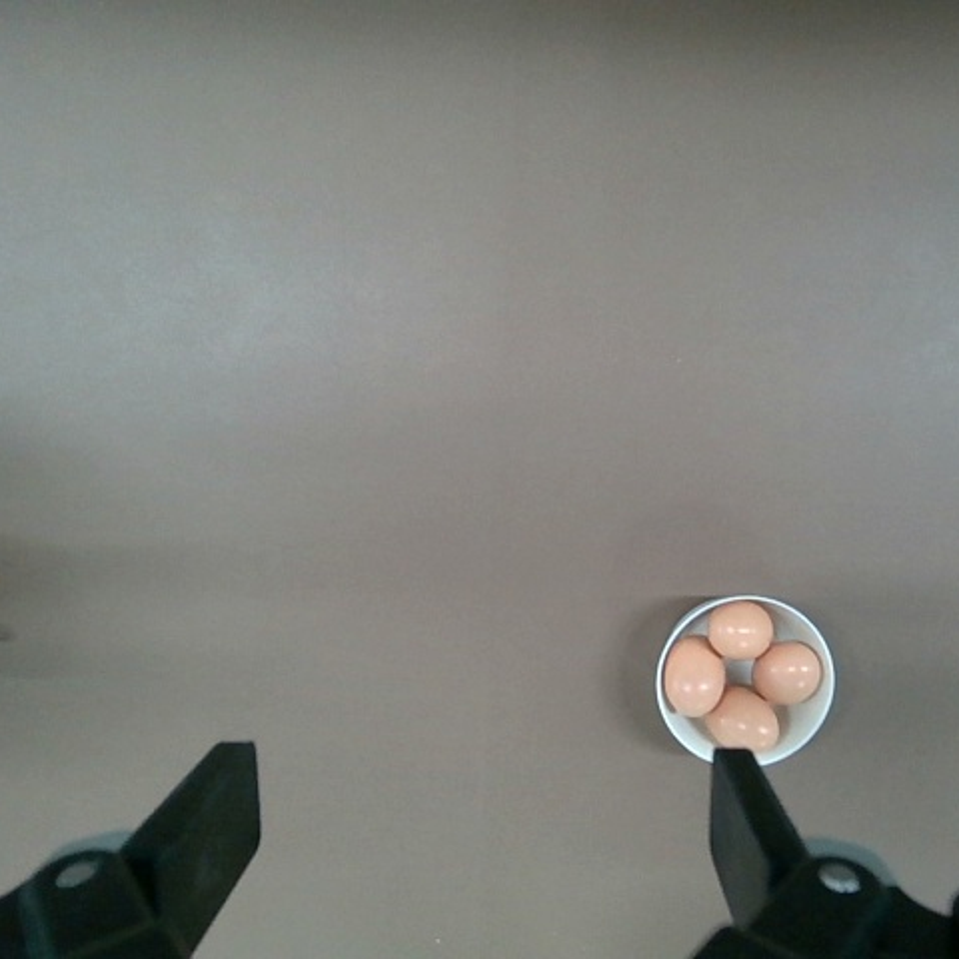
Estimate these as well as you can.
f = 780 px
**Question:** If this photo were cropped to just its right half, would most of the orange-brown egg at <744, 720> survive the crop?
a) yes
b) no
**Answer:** a

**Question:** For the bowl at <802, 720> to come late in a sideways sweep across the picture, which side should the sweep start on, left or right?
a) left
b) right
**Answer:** a

